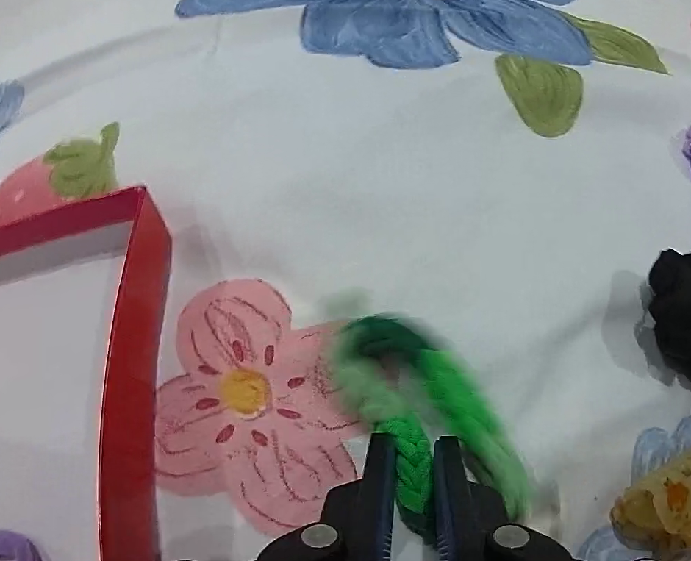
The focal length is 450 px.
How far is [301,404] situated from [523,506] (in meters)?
0.070

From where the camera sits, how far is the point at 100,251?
0.161m

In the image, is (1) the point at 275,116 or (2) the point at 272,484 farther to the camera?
(1) the point at 275,116

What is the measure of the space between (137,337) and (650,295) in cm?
17.8

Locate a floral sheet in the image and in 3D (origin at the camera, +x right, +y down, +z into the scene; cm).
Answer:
(403, 203), at (2.1, -2.8, 16.3)

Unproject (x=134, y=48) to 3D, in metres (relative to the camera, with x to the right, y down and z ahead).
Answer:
(-0.123, -0.133, 0.214)

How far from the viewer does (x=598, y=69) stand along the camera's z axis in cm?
21.9

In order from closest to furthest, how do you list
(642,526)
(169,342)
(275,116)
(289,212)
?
(642,526) → (169,342) → (289,212) → (275,116)

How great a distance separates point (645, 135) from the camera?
196 millimetres

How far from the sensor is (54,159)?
0.590 feet

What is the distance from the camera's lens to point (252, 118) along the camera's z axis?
18.6cm

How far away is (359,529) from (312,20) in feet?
0.800

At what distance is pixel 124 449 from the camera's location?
0.344ft

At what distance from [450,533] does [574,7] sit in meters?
0.356

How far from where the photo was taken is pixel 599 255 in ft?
0.499

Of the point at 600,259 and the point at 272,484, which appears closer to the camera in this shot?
the point at 272,484

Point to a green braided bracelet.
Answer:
[434,379]

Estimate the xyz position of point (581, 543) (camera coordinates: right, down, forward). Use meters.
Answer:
(0.066, 0.075, 0.102)

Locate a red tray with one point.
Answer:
(136, 365)

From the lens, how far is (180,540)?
0.354 feet
